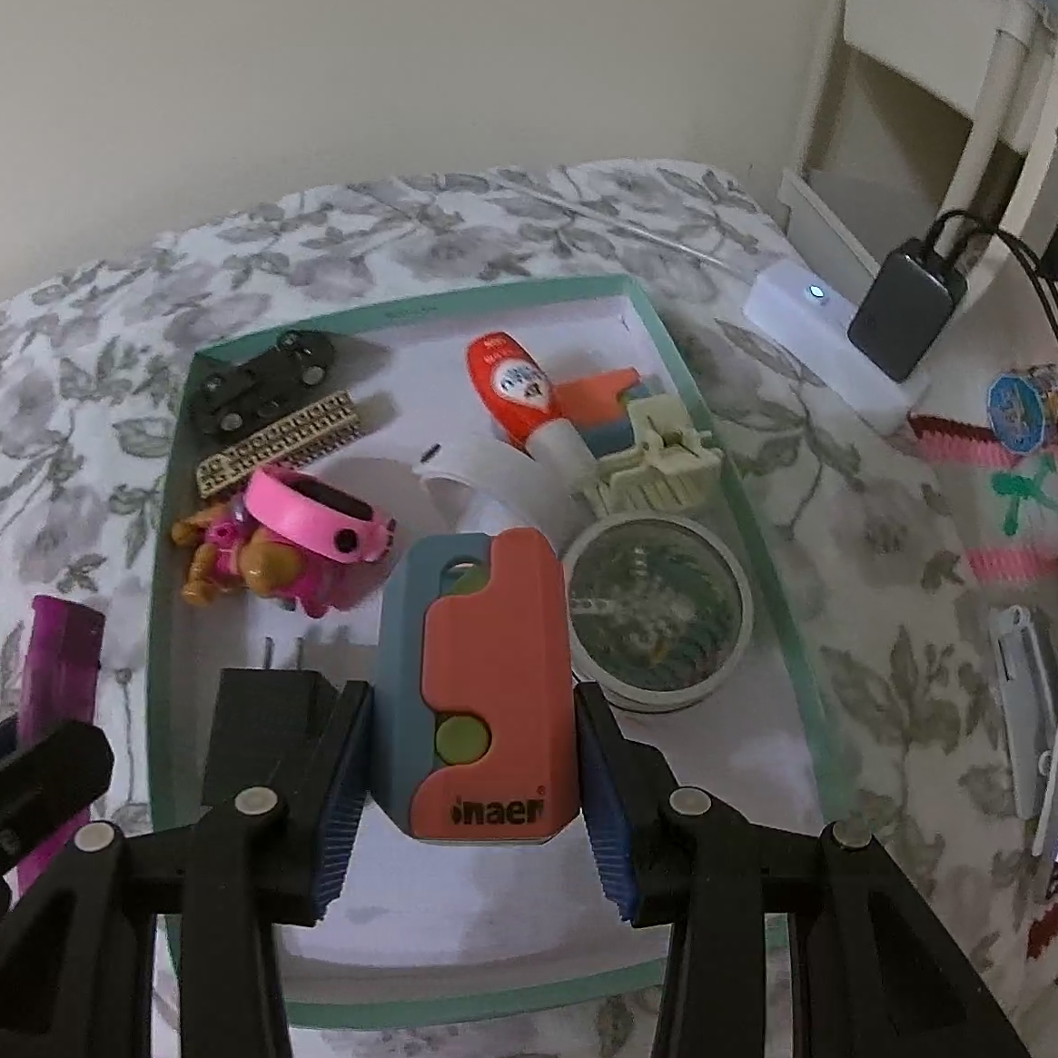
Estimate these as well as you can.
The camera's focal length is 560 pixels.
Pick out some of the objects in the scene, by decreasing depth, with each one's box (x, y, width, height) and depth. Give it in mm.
- white power strip: [744, 261, 185, 173], 243 mm
- black toy car: [193, 330, 142, 119], 232 mm
- black power adapter: [847, 238, 117, 144], 204 mm
- red glue bottle: [467, 331, 131, 162], 200 mm
- pink toy figure: [172, 503, 172, 115], 195 mm
- white tape roll: [414, 438, 178, 116], 184 mm
- beige plastic clip: [584, 394, 138, 122], 180 mm
- white tray: [149, 278, 680, 749], 157 mm
- purple plastic stick: [17, 595, 87, 299], 100 mm

